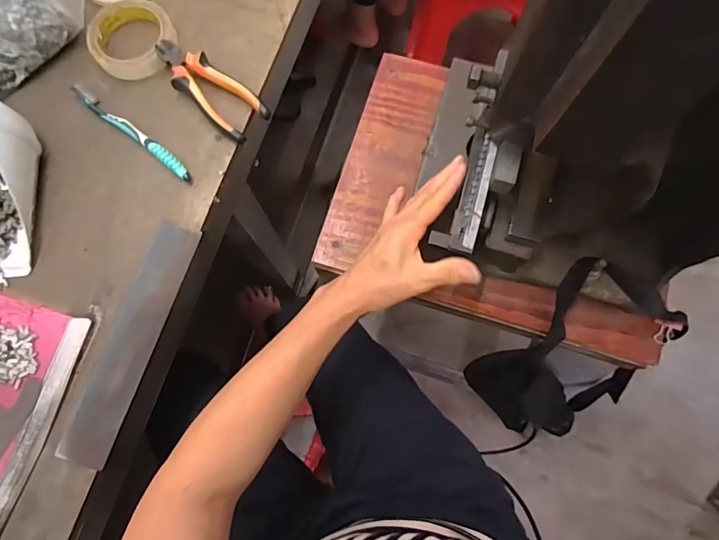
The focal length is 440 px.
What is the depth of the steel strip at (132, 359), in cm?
44.6
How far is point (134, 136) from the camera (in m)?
0.496
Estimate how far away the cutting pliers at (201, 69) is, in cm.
51.1
